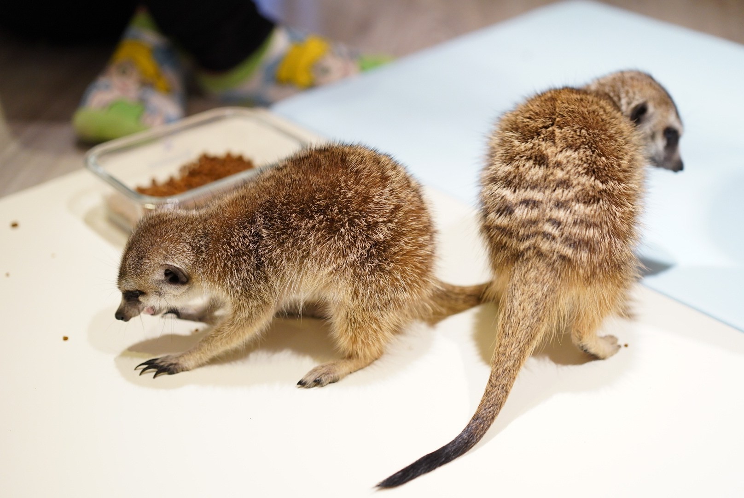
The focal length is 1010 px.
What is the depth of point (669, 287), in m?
0.65
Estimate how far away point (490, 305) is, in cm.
64.3
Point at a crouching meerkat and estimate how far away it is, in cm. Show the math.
Location: (562, 223)
Endpoints: (396, 485), (628, 71)
Apparent span = √((628 - 396)² + (485 - 71)²) = 475 px
Actual span ≈ 26.5 cm
Depth = focal length × actual span / apparent span = 1010 × 26.5 / 475 = 56.3 cm
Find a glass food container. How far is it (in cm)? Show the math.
Location: (185, 150)
Endpoints: (105, 181), (317, 136)
Apparent span = √((317 - 105)² + (181 - 136)²) = 217 px
Actual span ≈ 17.0 cm
Depth = focal length × actual span / apparent span = 1010 × 17.0 / 217 = 79.1 cm
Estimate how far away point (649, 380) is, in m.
0.59
